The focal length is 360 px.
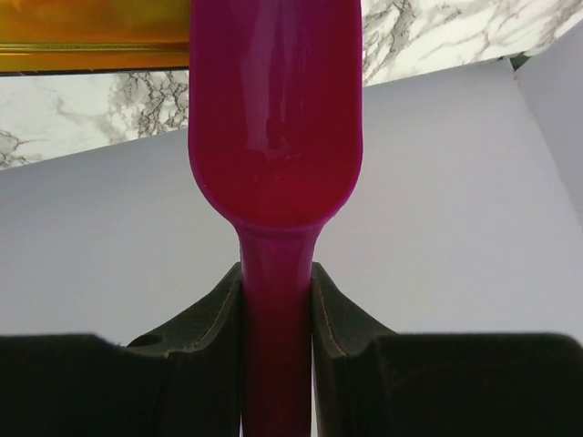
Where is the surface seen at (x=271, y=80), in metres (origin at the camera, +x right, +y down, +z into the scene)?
(-0.007, -0.040, 0.101)

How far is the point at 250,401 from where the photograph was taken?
11.4cm

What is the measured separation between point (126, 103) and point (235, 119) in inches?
7.50

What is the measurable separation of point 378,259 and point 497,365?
0.351 metres

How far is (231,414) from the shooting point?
94 millimetres

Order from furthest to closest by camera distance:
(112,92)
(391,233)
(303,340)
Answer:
(391,233) > (112,92) > (303,340)

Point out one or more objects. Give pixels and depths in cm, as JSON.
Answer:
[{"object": "scoop", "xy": [275, 118], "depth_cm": 10.2}]

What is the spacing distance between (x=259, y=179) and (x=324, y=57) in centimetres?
4.0

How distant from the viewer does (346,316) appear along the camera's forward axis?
8.7cm

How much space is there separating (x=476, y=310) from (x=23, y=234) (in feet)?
1.503

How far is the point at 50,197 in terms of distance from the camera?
33.6cm

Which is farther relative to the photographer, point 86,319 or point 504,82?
point 504,82

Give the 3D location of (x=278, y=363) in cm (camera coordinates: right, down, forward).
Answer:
(-0.5, 4.5, 11.1)

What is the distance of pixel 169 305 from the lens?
0.336 m

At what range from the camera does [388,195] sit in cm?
38.9

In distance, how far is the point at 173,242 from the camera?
345 mm

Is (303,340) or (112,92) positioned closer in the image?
(303,340)

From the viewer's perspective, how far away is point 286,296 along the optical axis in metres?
0.110
